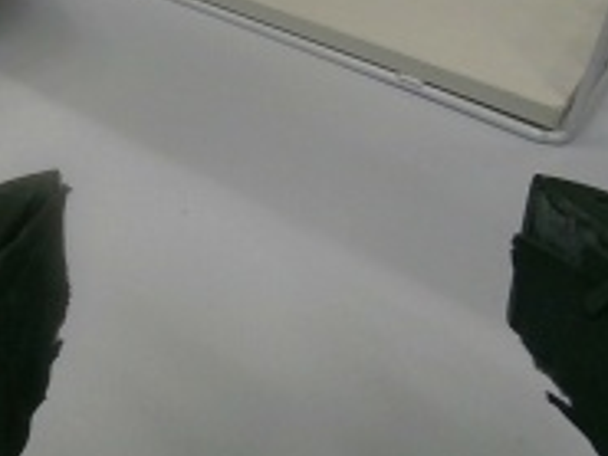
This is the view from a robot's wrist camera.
Between pixel (481, 444) and pixel (596, 145), the lens is nearest to pixel (481, 444).
Pixel (373, 116) lies at roughly 11 in from the camera.
Taking depth into account, pixel (359, 86) and pixel (96, 349) are 6 in apart.
